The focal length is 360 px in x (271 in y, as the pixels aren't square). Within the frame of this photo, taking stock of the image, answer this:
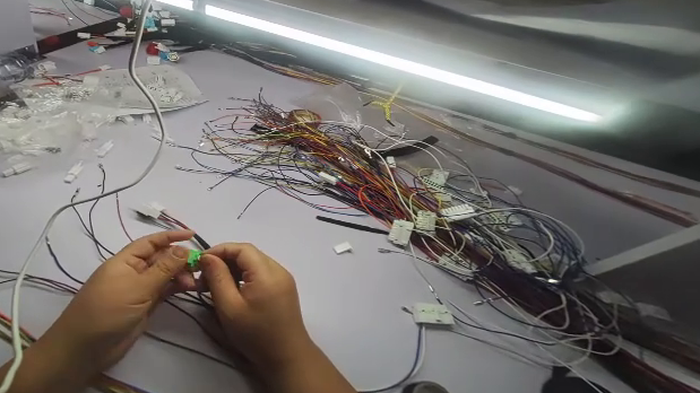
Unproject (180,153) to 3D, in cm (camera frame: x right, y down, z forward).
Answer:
(-24.3, -7.4, 48.4)

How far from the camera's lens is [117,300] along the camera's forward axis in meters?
0.271

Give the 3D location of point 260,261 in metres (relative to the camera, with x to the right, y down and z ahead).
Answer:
(-0.077, 0.072, 0.325)

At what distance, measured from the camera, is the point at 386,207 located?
544mm

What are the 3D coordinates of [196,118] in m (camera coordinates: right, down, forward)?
(-0.250, -0.166, 0.545)

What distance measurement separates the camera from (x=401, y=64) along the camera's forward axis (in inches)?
9.74

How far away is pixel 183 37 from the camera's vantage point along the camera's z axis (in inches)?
27.41

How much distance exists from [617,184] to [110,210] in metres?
0.883

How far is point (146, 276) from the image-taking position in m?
0.285

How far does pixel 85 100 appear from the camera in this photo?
0.417 metres

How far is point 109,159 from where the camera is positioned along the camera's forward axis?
0.427 m

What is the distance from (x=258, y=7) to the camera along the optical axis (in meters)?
0.219

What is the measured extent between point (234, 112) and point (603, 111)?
49.3cm

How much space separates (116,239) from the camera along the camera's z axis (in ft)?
1.225
